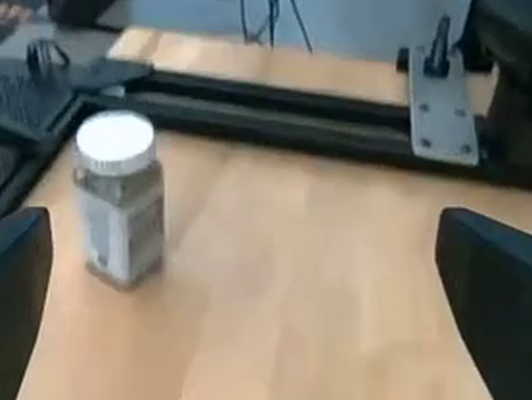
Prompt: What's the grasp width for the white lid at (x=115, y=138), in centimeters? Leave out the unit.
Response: 4.3

